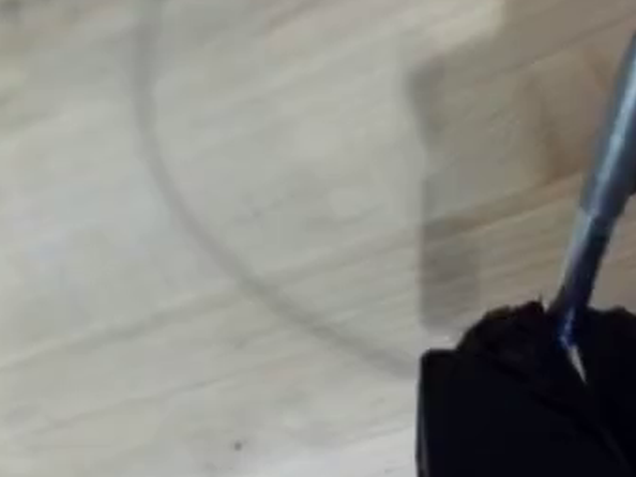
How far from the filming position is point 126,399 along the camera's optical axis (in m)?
0.34

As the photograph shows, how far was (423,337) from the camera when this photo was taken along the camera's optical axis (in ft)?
0.97

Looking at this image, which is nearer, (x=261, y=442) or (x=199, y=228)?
(x=199, y=228)

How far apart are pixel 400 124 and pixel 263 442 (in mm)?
166

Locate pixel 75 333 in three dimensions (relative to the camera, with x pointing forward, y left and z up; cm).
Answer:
(33.0, 11.0, -4.4)

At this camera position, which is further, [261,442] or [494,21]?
[261,442]

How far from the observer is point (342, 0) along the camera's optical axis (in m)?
0.26

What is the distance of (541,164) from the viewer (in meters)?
0.26

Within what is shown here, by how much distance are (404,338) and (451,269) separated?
39 mm

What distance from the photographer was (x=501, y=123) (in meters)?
0.26

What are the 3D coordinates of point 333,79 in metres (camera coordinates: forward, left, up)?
(0.269, -0.007, 0.061)

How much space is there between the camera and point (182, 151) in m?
0.29

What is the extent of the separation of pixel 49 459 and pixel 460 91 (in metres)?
0.27

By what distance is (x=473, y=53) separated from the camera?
0.26 metres

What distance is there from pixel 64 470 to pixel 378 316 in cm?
18.3

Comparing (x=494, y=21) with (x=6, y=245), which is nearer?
(x=494, y=21)

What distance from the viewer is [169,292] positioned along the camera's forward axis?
313mm

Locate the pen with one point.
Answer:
(621, 136)
